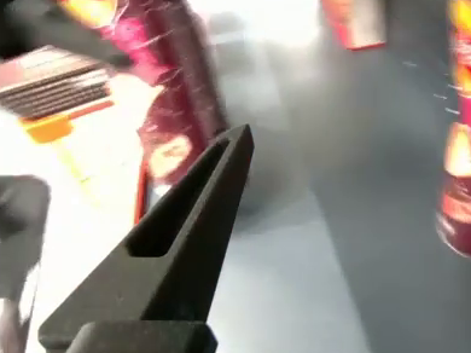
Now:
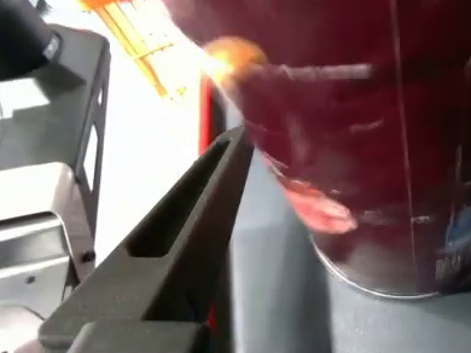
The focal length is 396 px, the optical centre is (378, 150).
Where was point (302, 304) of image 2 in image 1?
out of view
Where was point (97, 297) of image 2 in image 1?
on the gripper
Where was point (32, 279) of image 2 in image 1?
out of view
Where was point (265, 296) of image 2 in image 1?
out of view
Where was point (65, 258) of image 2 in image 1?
out of view
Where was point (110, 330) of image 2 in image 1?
on the gripper
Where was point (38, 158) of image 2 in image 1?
out of view
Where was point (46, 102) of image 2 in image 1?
out of view
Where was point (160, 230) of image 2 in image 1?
on the gripper
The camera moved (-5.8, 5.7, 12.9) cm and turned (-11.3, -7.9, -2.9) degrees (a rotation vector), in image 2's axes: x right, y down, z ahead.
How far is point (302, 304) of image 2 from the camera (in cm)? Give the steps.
In image 1: out of view, so can't triangulate
Depth by eye ≈ 13.3 cm
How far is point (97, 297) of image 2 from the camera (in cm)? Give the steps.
In image 1: it moves with the camera, so can't triangulate
Depth by eye ≈ 6.7 cm
